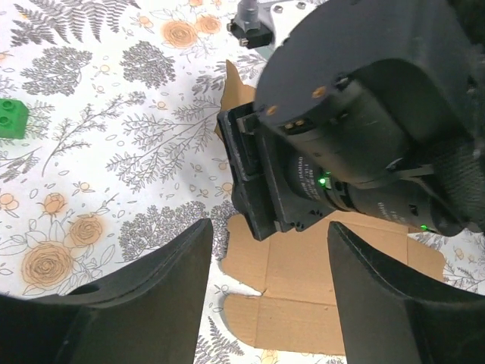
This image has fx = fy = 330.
The side offset from the fingertips to the green block @ 0,116 works out to 249 millimetres left.
The green block @ 0,116 sits 293 millimetres from the camera.
The axial distance from the jaws to the paper box @ 295,284 is 58 millimetres.
The sideways correction needed to align the end effector with the paper box @ 295,284 is 21 millimetres right.
